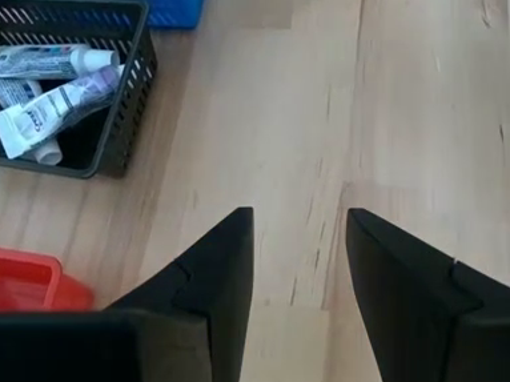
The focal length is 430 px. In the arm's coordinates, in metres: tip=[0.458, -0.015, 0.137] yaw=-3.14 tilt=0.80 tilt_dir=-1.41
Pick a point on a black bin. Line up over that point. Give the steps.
Black bin: at (13, 80)
Where the gripper would land: (324, 299)
Gap right in the picture ≈ -0.201 m
Gap up in the picture ≈ 0.141 m
Picture right, in the arm's axes = (cos(yaw), sin(yaw)) = (cos(-3.14), sin(-3.14)) = (-1.000, -0.002)
Picture up, in the arm's axes = (-sin(yaw), cos(yaw)) = (0.002, -1.000)
Move = gap right × picture right + gap up × picture up = -0.201 × (-1.000, -0.002) + 0.141 × (0.002, -1.000) = (0.201, -0.141) m
New position = tip + move = (0.458, -0.015) + (0.201, -0.141) = (0.659, -0.156) m
Distance to move = √(0.201² + (-0.141)²) = 0.246 m
Lined up to begin with (within 0.02 m)? 0.246 ≥ 0.02, so no
